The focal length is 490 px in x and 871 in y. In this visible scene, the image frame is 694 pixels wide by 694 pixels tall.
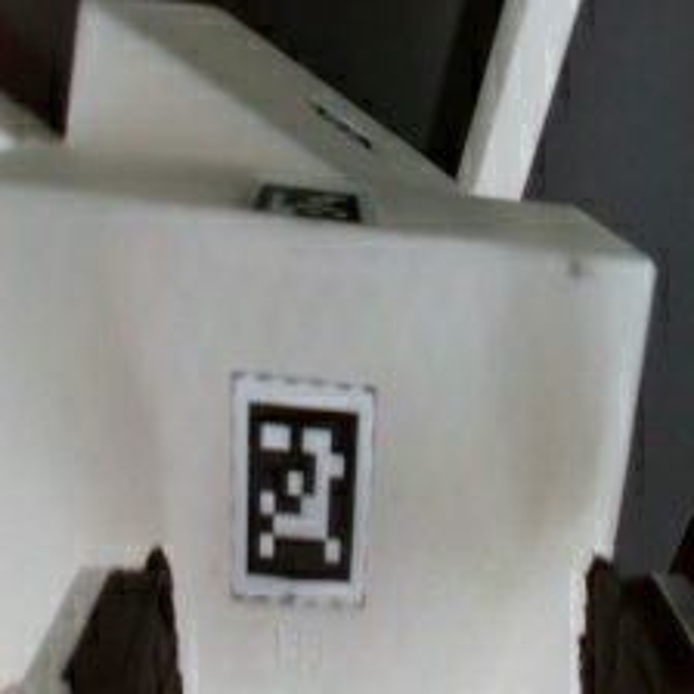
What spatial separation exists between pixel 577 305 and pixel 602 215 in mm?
194

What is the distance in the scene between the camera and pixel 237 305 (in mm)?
82

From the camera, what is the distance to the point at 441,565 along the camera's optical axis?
0.09 metres

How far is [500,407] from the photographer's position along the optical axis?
86 mm

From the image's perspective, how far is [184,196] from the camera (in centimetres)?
8.4

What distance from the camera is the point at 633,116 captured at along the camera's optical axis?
0.24 m

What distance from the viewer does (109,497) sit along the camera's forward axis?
87mm

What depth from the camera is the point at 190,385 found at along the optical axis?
0.08 metres

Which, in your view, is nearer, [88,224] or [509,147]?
[88,224]

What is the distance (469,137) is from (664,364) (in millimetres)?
133

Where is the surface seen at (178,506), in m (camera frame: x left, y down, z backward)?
(0.031, 0.017, -0.088)

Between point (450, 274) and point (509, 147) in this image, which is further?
point (509, 147)

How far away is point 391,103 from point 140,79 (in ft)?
0.50

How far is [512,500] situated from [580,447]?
0.01 m

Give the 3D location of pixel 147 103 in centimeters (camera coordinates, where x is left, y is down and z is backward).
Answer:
(4.3, -2.8, -10.4)

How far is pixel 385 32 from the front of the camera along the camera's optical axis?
23.1 cm

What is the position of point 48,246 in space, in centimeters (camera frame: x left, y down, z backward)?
(4.9, -0.9, -7.9)

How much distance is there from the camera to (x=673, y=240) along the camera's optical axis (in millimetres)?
256

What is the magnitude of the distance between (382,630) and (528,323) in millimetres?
42

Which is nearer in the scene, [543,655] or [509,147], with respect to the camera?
[543,655]

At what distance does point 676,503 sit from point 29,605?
12.54 inches
